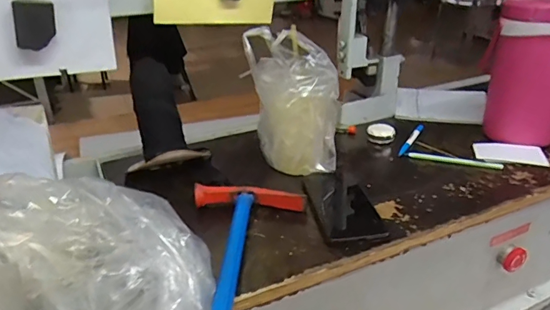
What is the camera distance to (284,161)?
0.686 m

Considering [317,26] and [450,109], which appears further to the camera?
[450,109]

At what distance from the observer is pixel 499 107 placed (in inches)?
40.97

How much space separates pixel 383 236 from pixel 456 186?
18.1 centimetres

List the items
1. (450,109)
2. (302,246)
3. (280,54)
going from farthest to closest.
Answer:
1. (450,109)
2. (280,54)
3. (302,246)

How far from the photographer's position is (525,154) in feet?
2.331

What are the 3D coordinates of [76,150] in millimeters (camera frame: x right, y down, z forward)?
(-778, -18, 1759)

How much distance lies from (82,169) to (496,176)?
0.661m

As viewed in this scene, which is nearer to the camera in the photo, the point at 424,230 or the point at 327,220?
the point at 424,230

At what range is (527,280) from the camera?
2.363 ft

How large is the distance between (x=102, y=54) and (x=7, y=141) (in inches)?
7.71

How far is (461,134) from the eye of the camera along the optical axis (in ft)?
2.653

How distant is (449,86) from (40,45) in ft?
2.759

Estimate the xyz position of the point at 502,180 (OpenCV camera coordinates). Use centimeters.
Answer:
(33.4, 3.8, 66.0)

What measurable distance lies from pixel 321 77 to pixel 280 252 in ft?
0.850

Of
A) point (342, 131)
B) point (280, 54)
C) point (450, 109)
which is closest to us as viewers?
point (280, 54)

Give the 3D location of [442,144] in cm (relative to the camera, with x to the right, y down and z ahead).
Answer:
(28.6, -1.8, 76.8)

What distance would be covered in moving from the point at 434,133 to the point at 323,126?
0.266 metres

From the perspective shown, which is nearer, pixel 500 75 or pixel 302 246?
pixel 302 246

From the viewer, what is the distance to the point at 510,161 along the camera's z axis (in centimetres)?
69.6

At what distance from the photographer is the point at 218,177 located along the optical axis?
0.691 metres

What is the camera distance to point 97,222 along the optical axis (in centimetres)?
44.1

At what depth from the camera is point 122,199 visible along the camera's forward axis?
1.525 feet
